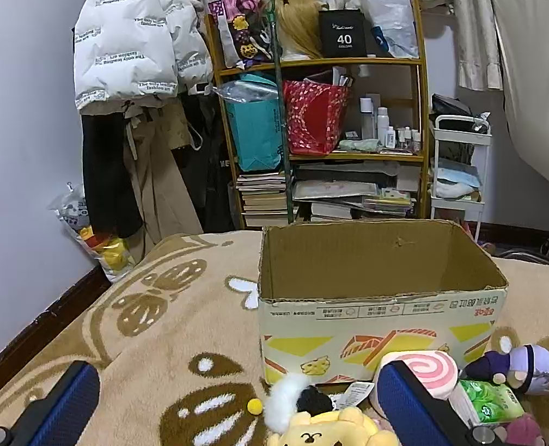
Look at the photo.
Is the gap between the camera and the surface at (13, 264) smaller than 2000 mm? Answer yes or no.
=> yes
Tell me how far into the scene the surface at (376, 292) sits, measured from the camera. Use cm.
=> roughly 42.6 cm
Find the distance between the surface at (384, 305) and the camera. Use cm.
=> roughly 26.1 cm
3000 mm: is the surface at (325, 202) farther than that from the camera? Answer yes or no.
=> no
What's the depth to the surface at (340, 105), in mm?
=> roughly 1055 mm
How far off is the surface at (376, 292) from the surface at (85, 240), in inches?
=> roughly 40.9 in
